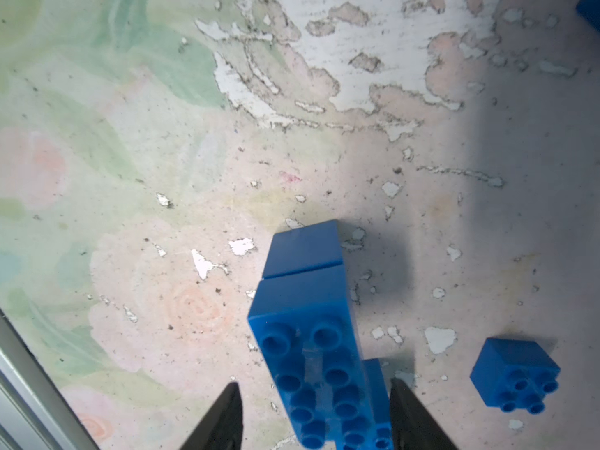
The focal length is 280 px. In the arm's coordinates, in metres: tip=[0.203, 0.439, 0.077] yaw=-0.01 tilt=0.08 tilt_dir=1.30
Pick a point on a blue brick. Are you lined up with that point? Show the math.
Blue brick: at (514, 372)
Going straight down, the gripper lands at: (309, 377)
Error right in the picture ≈ 0.109 m
Error up in the picture ≈ -0.037 m
Picture right, in the arm's axes = (cos(yaw), sin(yaw)) = (cos(-0.01), sin(-0.01)) = (1.000, -0.010)
Picture up, in the arm's axes = (-sin(yaw), cos(yaw)) = (0.010, 1.000)
Move = error right × picture right + error up × picture up = 0.109 × (1.000, -0.010) + (-0.037) × (0.010, 1.000) = (0.109, -0.038) m
New position = tip + move = (0.203, 0.439) + (0.109, -0.038) = (0.312, 0.401) m
Distance to move = √(0.109² + (-0.038)²) = 0.115 m
Lined up (within 0.02 m)? 0.115 ≥ 0.02, so no
